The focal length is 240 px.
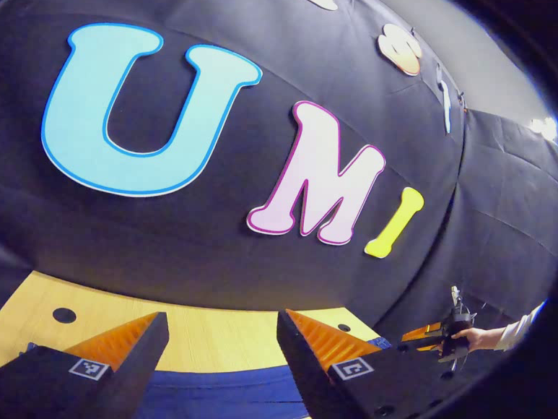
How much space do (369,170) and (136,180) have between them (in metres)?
0.54

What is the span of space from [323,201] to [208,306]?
1.296 feet

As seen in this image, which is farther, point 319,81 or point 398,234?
point 398,234

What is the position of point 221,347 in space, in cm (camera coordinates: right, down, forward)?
(-10.5, 34.3, 40.9)

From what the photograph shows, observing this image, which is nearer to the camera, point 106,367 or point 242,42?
point 106,367

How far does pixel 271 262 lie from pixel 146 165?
1.181 ft

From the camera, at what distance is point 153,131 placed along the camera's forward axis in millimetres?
304

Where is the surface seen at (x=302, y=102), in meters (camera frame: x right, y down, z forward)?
(0.057, -0.240, 0.418)

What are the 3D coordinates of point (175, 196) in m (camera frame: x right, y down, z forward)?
(-0.177, -0.027, 0.365)

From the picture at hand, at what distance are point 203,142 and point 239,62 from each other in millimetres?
183

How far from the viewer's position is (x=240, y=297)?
52.9 centimetres

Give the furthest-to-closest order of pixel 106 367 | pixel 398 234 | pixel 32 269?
pixel 398 234, pixel 32 269, pixel 106 367

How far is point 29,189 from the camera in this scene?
8.57 inches

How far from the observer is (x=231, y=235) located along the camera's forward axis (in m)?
0.45

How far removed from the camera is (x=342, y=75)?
0.45 m

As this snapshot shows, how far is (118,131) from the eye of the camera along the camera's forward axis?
27.4 centimetres

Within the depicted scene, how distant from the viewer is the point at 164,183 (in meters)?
0.34

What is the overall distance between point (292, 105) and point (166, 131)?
246mm

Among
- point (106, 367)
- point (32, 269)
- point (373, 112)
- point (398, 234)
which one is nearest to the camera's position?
point (106, 367)

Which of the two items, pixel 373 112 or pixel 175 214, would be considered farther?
pixel 373 112

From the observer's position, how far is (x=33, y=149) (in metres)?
0.20

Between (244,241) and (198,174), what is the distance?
0.19 meters

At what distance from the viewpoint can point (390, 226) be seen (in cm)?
71.0
